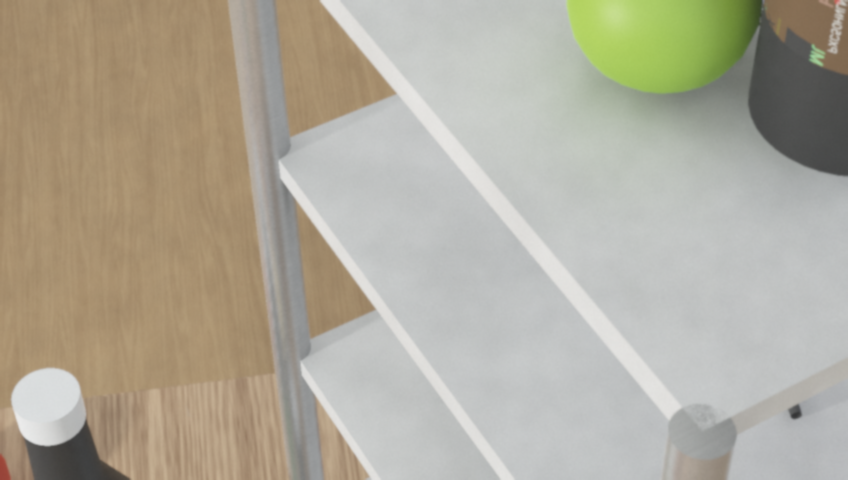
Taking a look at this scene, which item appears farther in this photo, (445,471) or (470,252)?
(445,471)

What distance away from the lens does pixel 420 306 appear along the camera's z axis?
0.671 metres

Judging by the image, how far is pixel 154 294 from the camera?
218.9 cm

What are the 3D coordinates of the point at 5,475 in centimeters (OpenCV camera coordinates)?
(-25.3, 14.3, 107.1)

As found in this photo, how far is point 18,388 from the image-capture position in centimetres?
78.6

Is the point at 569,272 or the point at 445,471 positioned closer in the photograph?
the point at 569,272

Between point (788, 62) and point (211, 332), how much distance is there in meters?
1.684

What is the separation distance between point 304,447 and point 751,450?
30.5 centimetres

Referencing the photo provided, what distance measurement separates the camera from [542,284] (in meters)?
0.677

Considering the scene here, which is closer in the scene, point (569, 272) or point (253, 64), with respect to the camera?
point (569, 272)

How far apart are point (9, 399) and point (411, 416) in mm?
1375

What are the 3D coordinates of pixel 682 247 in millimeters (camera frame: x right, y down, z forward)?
(75, 2, 511)

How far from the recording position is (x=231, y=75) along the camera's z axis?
245.3 cm

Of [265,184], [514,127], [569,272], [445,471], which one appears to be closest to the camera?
[569,272]

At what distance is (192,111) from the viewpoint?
2.407 m

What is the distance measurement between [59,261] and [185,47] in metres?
0.418

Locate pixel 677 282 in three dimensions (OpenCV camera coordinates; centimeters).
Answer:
(7.2, 1.2, 50.2)

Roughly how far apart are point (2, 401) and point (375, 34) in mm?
1603

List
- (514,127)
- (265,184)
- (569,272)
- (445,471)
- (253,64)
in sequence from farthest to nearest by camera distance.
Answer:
(445,471), (265,184), (253,64), (514,127), (569,272)

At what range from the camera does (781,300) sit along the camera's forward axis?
1.630ft

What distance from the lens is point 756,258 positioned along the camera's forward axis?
1.665ft

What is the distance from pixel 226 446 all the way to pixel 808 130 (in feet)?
2.215

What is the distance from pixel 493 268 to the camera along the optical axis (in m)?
0.683
